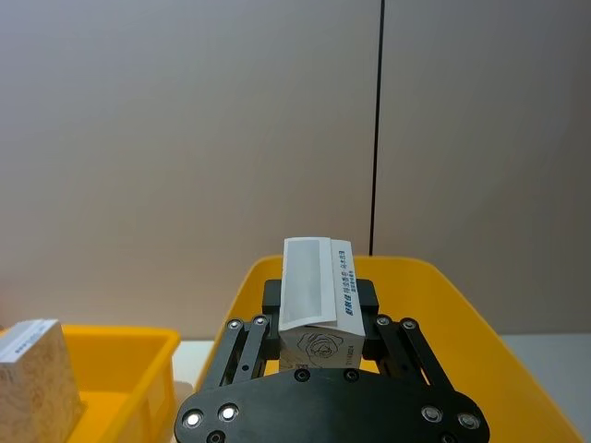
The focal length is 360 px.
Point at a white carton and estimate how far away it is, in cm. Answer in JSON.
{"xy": [320, 323], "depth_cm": 14.5}
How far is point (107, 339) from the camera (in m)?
0.354
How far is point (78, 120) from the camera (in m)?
0.397
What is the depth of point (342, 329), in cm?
14.5
